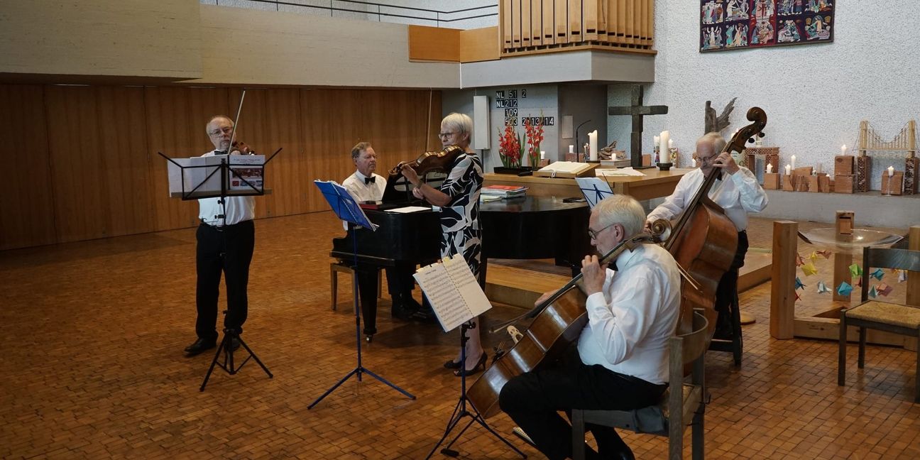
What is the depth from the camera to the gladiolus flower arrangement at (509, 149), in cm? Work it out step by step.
Edges: (510, 125), (510, 168)
Physical size across the line of sight ≈ 38.5 cm
Size in the image = 168 - 125 = 43 px
Focal length ≈ 770 px
Distance from the camera = focal length · physical size / size in the image = 770 · 38.5 / 43 = 689.4 cm
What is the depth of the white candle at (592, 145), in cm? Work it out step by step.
Edges: (592, 131), (593, 161)
Physical size across the line of sight ≈ 28.4 cm
Size in the image = √((593 - 592)² + (161 - 131)²) = 30 px
Distance from the camera = focal length · physical size / size in the image = 770 · 28.4 / 30 = 728.9 cm
